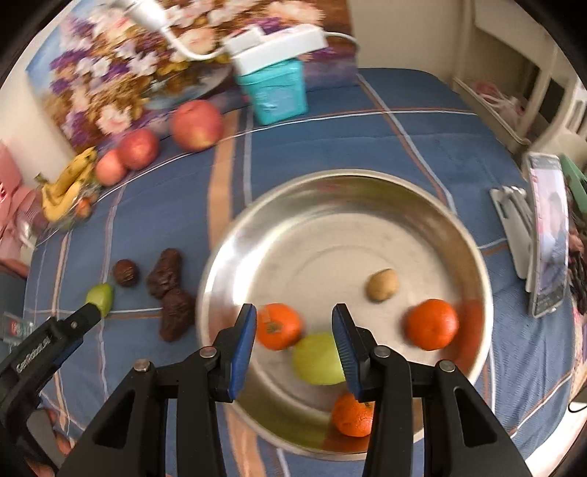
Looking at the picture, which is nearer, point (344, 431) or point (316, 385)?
point (344, 431)

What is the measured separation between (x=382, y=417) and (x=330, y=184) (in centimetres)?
17.6

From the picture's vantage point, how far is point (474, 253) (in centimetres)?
13.5

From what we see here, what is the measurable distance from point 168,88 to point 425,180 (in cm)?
39.1

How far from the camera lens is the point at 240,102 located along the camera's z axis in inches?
11.87

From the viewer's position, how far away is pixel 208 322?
0.519 ft

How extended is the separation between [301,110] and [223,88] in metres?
0.14

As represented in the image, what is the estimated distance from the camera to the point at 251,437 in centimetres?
14.1

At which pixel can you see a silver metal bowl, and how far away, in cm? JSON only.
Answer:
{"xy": [367, 191], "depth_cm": 18.4}

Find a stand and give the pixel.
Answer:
(511,235)

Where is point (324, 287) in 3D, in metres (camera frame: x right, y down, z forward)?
(0.026, 0.029, 0.183)

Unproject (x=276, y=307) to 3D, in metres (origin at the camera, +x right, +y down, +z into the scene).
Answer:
(-0.011, 0.040, 0.158)

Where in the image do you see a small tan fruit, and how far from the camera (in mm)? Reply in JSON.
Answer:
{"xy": [382, 284], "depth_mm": 154}

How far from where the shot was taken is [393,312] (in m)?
0.16

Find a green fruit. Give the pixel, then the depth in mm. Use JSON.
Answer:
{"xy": [317, 358], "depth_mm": 133}

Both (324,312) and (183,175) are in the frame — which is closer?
(324,312)

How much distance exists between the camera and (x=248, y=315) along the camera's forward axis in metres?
0.10

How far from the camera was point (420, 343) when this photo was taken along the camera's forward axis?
13.4 cm

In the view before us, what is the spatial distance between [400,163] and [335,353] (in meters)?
0.20

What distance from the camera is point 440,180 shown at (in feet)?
0.64
